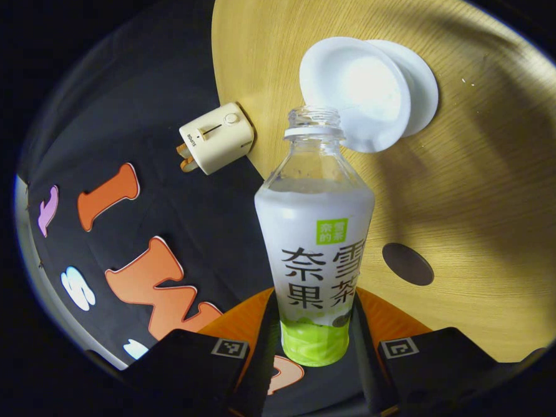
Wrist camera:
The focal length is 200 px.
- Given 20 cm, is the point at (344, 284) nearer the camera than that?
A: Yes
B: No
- A
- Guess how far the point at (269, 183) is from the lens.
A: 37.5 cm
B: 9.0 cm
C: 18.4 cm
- B
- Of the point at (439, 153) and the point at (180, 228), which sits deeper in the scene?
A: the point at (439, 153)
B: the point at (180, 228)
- B
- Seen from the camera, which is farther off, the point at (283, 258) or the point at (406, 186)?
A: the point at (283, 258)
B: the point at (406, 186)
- B
